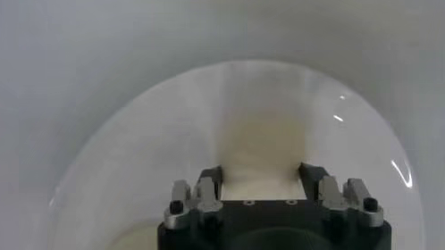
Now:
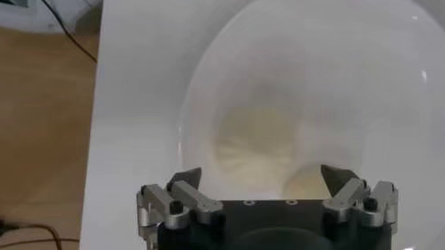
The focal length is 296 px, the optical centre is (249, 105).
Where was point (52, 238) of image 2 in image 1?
out of view
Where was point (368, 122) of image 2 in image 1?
hidden
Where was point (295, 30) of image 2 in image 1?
[195, 122]
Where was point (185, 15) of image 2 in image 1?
[52, 113]
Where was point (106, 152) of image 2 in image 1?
out of view
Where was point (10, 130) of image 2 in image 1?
out of view
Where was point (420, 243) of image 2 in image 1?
out of view
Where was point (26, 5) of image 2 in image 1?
out of view
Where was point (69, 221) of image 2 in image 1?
out of view
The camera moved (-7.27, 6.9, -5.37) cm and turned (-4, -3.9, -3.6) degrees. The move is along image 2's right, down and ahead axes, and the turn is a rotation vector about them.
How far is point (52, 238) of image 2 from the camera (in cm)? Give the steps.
In image 1: out of view, so can't triangulate
Estimated depth ≈ 101.9 cm
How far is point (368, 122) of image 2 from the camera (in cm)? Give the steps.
In image 1: hidden, so can't triangulate
Estimated depth ≈ 32.2 cm
